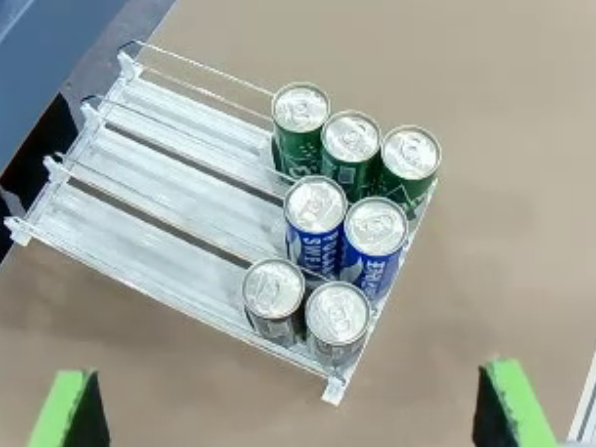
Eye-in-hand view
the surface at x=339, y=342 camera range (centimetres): 54.8
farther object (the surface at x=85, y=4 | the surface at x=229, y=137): surface at x=229, y=137
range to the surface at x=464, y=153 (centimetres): 74.7
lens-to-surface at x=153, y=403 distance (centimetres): 65.2
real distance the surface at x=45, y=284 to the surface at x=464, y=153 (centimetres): 46.5
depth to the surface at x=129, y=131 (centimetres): 75.7
